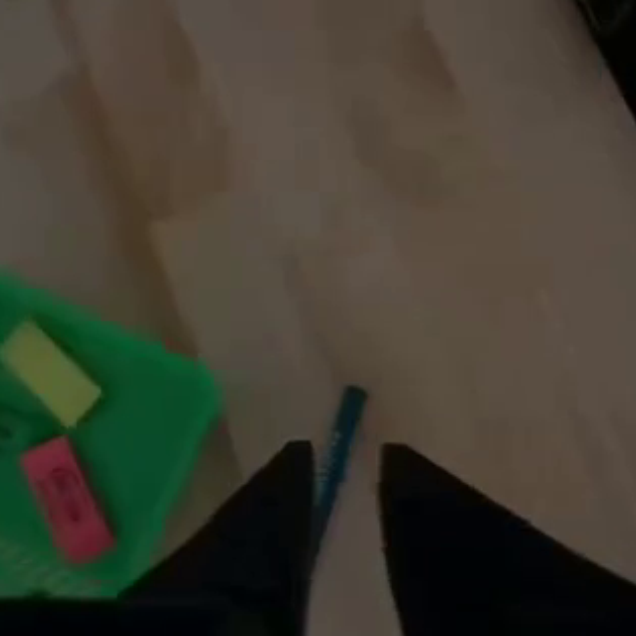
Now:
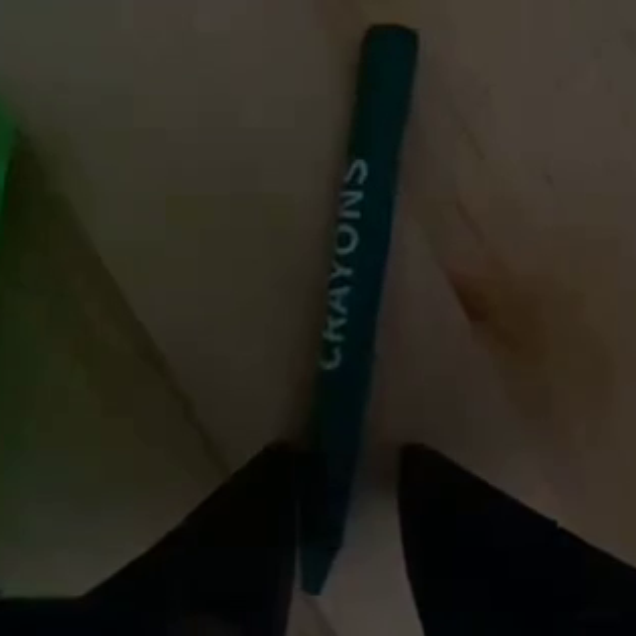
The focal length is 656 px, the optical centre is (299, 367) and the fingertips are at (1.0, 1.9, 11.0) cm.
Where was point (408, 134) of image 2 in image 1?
[358, 424]
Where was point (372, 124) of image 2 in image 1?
[344, 420]
